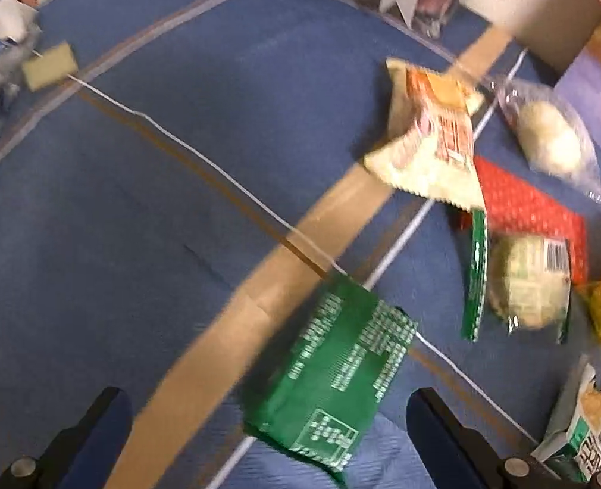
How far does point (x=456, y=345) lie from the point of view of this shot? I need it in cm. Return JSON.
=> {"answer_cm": 16.9}
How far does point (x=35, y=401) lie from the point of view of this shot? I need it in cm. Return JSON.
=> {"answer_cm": 12.8}
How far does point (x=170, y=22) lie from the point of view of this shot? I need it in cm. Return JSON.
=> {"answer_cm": 24.6}
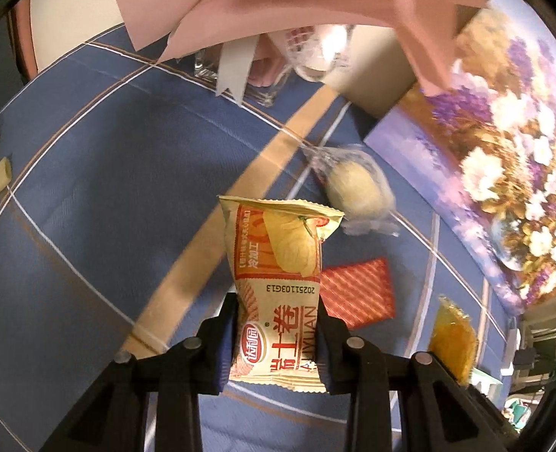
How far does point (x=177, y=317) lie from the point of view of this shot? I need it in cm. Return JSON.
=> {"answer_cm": 14.1}
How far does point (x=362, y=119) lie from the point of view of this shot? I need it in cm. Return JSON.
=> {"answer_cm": 30.3}
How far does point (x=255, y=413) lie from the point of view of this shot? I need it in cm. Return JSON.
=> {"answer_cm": 13.1}
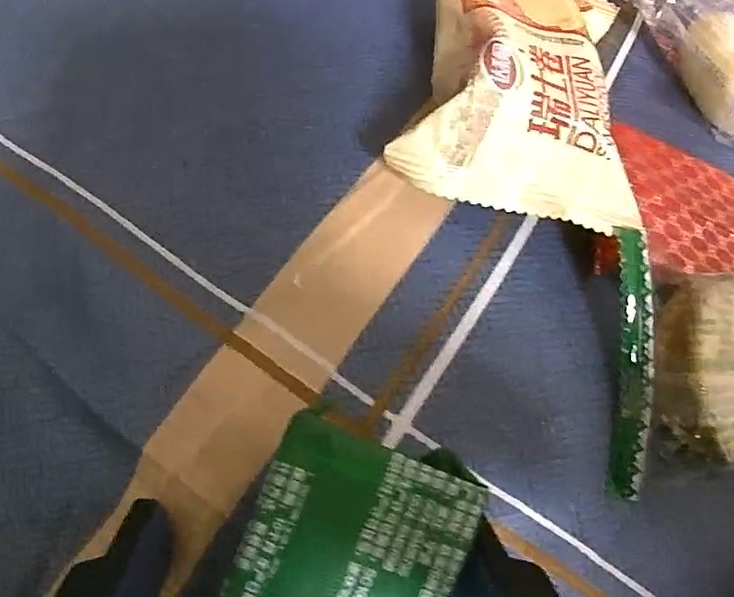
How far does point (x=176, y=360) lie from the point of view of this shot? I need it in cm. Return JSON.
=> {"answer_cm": 12.6}
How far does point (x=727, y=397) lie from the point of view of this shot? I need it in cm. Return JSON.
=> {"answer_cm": 11.7}
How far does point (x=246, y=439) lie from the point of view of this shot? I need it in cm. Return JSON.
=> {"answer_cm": 12.1}
